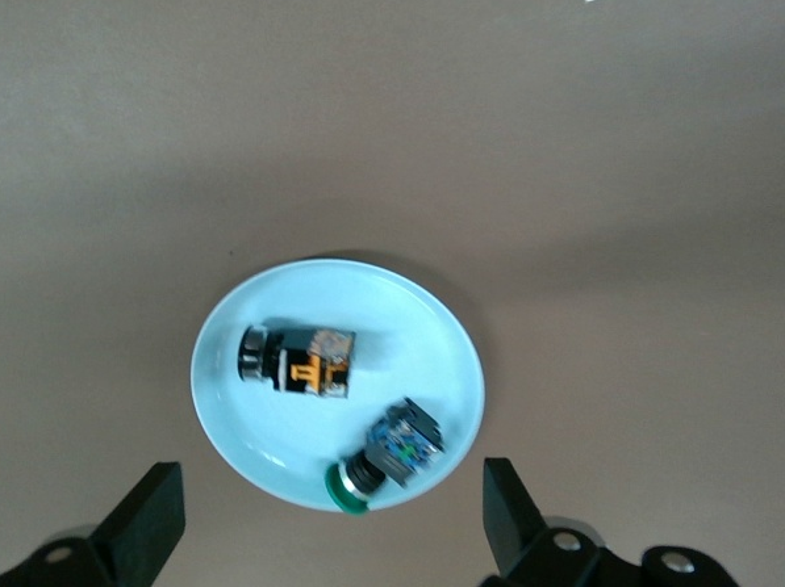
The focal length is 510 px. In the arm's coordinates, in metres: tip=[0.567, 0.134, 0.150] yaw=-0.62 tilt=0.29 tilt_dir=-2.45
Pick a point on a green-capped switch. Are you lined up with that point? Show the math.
Green-capped switch: pixel (389, 453)
Going straight down, the gripper lands at: (369, 288)
Error right in the picture ~ 0.013 m
Error up in the picture ~ -0.101 m
Picture right, in the arm's axes = (cos(yaw), sin(yaw)) = (cos(-0.62), sin(-0.62)) = (0.814, -0.581)
Picture up, in the arm's axes = (-sin(yaw), cos(yaw)) = (0.581, 0.814)
Move = error right * picture right + error up * picture up = 0.013 * (0.814, -0.581) + (-0.101) * (0.581, 0.814) = (-0.048, -0.090) m
Target = tip + move = (0.567, 0.134) + (-0.048, -0.090) = (0.519, 0.044) m
Length of the move = sqrt((-0.048)**2 + (-0.090)**2) = 0.102 m
Lined up (within 0.02 m)? 0.102 >= 0.02, so no
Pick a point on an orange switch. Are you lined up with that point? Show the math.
Orange switch: pixel (297, 359)
Going straight down, the gripper lands at: (369, 288)
Error right in the picture ~ -0.039 m
Error up in the picture ~ -0.031 m
Picture right, in the arm's axes = (cos(yaw), sin(yaw)) = (cos(-0.62), sin(-0.62)) = (0.814, -0.581)
Picture up, in the arm's axes = (-sin(yaw), cos(yaw)) = (0.581, 0.814)
Move = error right * picture right + error up * picture up = -0.039 * (0.814, -0.581) + (-0.031) * (0.581, 0.814) = (-0.050, -0.003) m
Target = tip + move = (0.567, 0.134) + (-0.050, -0.003) = (0.517, 0.131) m
Length of the move = sqrt((-0.050)**2 + (-0.003)**2) = 0.050 m
Lined up (within 0.02 m)? 0.050 >= 0.02, so no
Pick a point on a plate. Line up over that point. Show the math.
Plate: pixel (274, 437)
Going straight down, the gripper lands at: (369, 288)
Error right in the picture ~ -0.067 m
Error up in the picture ~ -0.111 m
Picture right, in the arm's axes = (cos(yaw), sin(yaw)) = (cos(-0.62), sin(-0.62)) = (0.814, -0.581)
Picture up, in the arm's axes = (-sin(yaw), cos(yaw)) = (0.581, 0.814)
Move = error right * picture right + error up * picture up = -0.067 * (0.814, -0.581) + (-0.111) * (0.581, 0.814) = (-0.119, -0.051) m
Target = tip + move = (0.567, 0.134) + (-0.119, -0.051) = (0.448, 0.083) m
Length of the move = sqrt((-0.119)**2 + (-0.051)**2) = 0.129 m
Lined up to begin with (within 0.02 m)? 0.129 >= 0.02, so no
